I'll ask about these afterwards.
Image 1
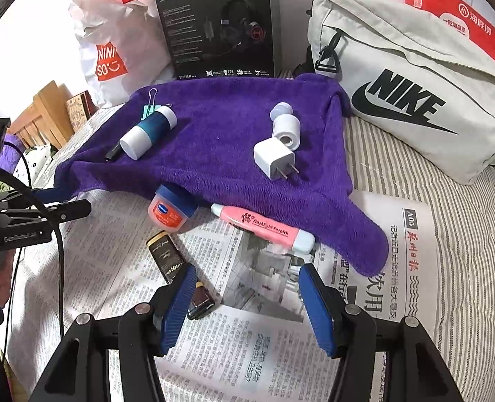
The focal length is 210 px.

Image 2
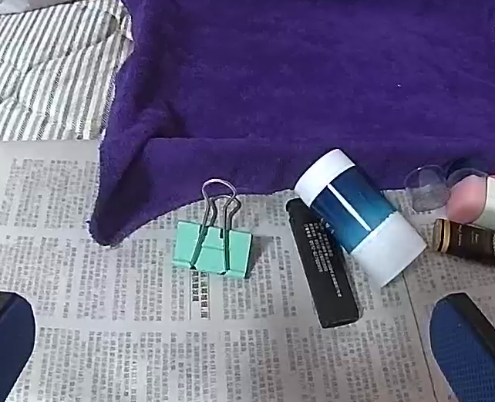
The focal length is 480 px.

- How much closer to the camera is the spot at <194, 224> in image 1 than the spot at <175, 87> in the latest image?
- 0.155 metres.
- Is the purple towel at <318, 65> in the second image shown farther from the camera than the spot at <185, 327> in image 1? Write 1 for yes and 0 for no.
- 1
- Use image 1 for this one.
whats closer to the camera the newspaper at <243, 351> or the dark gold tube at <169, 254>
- The newspaper.
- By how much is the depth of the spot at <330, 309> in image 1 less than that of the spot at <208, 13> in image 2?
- 0.315 metres.
